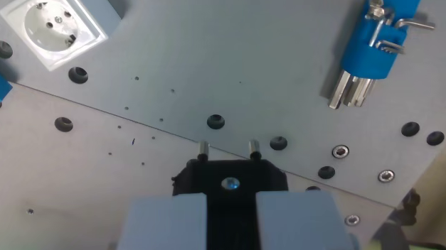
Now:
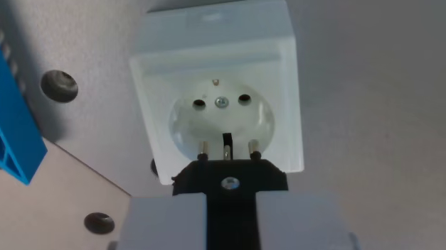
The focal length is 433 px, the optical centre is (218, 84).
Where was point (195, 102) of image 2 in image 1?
[48, 25]
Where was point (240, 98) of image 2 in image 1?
[65, 14]
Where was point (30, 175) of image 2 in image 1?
[2, 96]
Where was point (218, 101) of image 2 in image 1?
[56, 19]
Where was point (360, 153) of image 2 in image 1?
[171, 27]
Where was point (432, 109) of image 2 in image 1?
out of view
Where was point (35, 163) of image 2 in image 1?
[4, 92]
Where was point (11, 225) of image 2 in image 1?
[21, 142]
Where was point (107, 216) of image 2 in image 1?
[65, 118]
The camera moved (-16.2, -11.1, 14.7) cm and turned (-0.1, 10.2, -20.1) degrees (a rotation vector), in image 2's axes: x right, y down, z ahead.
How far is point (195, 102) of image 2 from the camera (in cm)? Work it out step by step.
Same point in image 1: (48, 25)
Lens distortion: small
Without the rotation = (48, 25) rotated by (0.1, -10.2, 20.1) degrees = (-12, -55)
Disparity in x = -12 - 195 = -207 px
Pixels from centre = -12 - 218 = -230 px
Depth = (focal length · move right - pixels from centre · move ahead) / disparity = (433 · (-16.2) - (-230) · 14.7) / (-207) = (-7014.6 - (-3381)) / (-207) = -3633.6 / (-207) = 17.6 cm
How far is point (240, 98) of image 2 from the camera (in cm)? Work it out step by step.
Same point in image 1: (65, 14)
Lens distortion: small
Without the rotation = (65, 14) rotated by (0.1, -10.2, 20.1) degrees = (11, -58)
Disparity in x = 11 - 240 = -229 px
Pixels from centre = 11 - 218 = -207 px
Depth = (focal length · move right - pixels from centre · move ahead) / disparity = (433 · (-16.2) - (-207) · 14.7) / (-229) = (-7014.6 - (-3042.9)) / (-229) = -3971.7 / (-229) = 17.3 cm
